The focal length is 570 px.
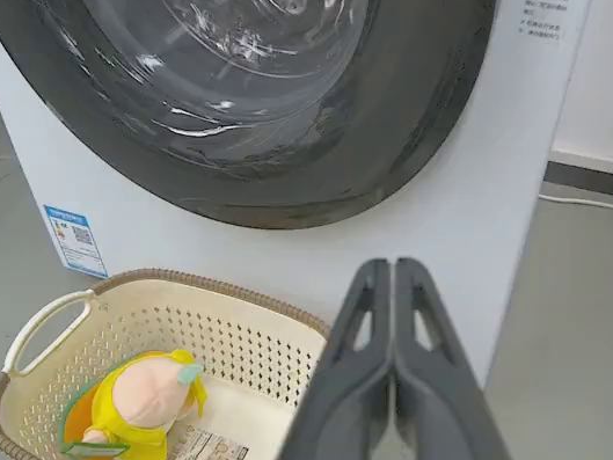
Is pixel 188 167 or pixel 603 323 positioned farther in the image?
pixel 603 323

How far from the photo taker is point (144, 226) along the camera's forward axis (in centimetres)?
72.0

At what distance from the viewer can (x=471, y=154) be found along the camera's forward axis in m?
0.47

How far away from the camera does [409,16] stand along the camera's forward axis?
401mm

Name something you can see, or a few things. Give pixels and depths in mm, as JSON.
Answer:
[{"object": "door", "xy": [218, 4], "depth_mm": 546}]

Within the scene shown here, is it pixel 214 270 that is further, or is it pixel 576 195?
pixel 576 195

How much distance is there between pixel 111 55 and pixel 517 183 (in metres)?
0.41

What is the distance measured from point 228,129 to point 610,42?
0.68 metres

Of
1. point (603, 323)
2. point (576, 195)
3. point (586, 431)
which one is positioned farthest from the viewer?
point (576, 195)

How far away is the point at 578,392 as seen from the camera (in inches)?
26.97

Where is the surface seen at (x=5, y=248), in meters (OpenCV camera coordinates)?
(-0.472, 0.029, 0.956)

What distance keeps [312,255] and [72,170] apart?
311 millimetres

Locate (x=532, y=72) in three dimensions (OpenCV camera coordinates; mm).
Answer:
(169, -119, 413)

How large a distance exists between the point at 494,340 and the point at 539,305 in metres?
0.26

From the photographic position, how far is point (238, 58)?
0.56m

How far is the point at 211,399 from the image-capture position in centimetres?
68.8

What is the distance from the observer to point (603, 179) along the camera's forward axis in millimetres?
989

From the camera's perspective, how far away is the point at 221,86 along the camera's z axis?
57.7 cm
